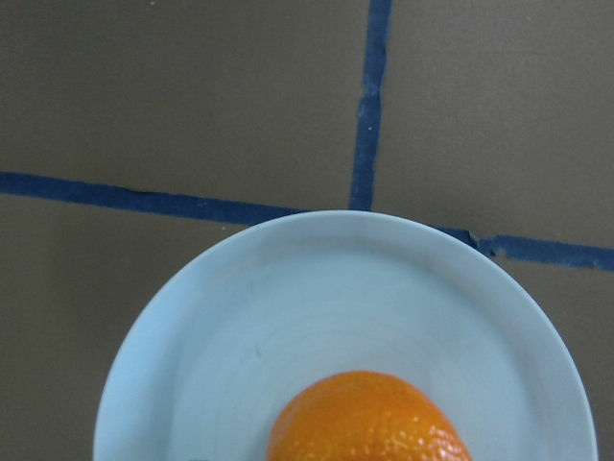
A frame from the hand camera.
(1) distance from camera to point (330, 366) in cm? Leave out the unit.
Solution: 18.4
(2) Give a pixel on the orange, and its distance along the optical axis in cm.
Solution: (369, 422), 14.5 cm
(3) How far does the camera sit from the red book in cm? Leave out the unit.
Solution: No red book in this image.
